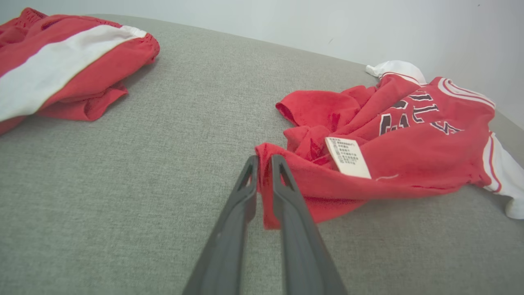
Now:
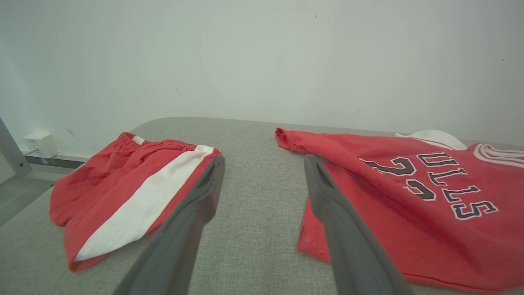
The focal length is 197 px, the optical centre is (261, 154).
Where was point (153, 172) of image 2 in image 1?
[56, 40]
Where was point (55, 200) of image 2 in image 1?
out of view
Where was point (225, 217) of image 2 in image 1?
[156, 107]
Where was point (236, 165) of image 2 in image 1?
[178, 61]
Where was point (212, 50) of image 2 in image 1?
out of view
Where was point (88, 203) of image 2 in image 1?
out of view
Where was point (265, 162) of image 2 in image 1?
[215, 63]
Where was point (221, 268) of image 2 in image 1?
[144, 153]
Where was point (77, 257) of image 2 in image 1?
out of view
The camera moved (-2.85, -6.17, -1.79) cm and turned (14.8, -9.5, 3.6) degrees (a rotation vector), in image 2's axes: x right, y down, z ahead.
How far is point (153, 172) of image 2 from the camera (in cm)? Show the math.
Match in image 1: (56, 40)
Lens distortion: too large to triangulate
Estimated depth ≈ 22.5 cm
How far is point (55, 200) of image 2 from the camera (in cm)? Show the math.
Match in image 1: out of view, so can't triangulate
Estimated depth ≈ 20.3 cm
